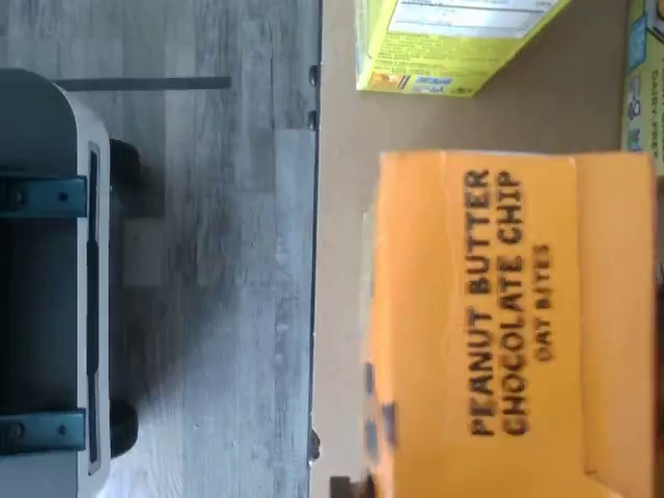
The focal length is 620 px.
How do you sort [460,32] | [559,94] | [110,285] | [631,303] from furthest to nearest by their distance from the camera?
[110,285], [559,94], [460,32], [631,303]

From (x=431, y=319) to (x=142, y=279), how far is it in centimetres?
93.6

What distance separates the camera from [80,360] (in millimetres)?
662

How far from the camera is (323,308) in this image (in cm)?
26.1

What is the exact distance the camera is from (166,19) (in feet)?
3.249

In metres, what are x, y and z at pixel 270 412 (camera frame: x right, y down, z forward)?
(-0.111, 0.239, 0.983)

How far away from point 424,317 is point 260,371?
899mm

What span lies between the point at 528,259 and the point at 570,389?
24mm

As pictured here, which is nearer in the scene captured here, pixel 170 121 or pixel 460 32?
pixel 460 32

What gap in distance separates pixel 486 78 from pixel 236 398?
2.728 feet

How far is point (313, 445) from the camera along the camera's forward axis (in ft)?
0.861

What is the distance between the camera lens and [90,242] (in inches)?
27.07

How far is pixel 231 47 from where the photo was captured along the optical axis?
989 millimetres

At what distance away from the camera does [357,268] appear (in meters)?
0.261

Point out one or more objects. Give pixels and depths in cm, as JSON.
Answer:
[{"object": "tan board", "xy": [343, 206], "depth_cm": 26.1}]

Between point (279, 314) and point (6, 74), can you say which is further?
point (279, 314)

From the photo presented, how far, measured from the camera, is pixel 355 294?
0.854ft

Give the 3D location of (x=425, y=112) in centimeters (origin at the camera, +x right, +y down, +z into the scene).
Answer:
(3.5, -6.1, 25.9)
